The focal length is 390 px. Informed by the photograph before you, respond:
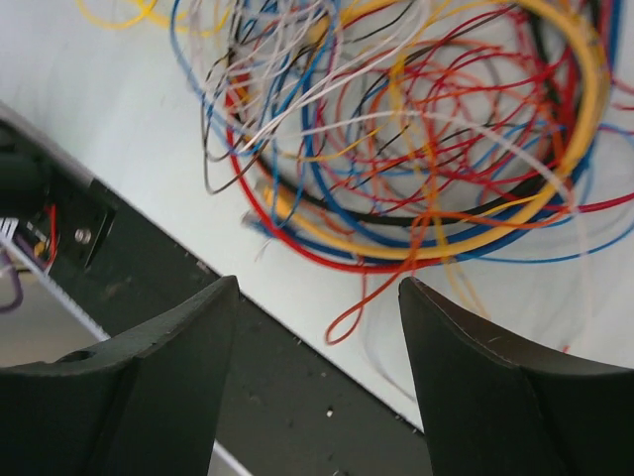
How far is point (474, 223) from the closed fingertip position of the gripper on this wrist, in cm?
12.5

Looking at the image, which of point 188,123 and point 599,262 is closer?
point 599,262

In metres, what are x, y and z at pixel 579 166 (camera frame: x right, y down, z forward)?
(0.138, -0.040, 0.205)

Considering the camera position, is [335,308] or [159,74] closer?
[335,308]

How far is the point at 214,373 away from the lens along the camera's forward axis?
0.380 feet

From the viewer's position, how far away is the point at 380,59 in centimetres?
25.4

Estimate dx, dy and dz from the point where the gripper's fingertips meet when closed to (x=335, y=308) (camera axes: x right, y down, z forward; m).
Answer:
(0.011, 0.033, 0.133)

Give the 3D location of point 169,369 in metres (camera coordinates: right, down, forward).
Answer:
(-0.033, 0.028, 0.083)

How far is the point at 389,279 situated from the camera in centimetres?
26.5

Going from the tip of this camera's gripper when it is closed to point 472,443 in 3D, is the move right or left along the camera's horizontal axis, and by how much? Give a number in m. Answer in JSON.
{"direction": "right", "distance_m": 0.032}

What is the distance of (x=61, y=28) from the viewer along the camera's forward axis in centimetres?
37.7

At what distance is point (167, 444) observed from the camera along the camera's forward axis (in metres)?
0.082

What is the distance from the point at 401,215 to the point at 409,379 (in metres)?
0.112

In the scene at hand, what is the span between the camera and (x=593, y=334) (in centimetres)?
22.4

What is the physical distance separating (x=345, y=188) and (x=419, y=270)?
7.5cm

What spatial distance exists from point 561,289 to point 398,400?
12.8 cm

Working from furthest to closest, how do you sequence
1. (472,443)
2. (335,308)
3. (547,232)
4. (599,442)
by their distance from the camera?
(335,308) → (547,232) → (472,443) → (599,442)

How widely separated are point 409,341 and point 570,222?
0.511 feet

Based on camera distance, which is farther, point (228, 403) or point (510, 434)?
point (228, 403)

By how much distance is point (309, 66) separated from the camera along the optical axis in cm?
27.3

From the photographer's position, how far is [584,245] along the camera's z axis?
22.4 cm

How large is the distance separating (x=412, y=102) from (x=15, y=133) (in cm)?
40.3

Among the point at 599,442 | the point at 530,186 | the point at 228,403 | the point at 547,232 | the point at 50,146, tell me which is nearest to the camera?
the point at 599,442

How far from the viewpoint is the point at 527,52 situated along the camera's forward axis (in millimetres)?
226

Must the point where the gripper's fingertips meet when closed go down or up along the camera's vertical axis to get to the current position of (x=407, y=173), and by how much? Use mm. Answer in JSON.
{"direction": "up", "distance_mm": 61}

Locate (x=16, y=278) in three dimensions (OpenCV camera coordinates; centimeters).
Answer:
(-33.4, 4.1, 41.8)

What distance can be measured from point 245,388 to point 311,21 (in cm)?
28.0
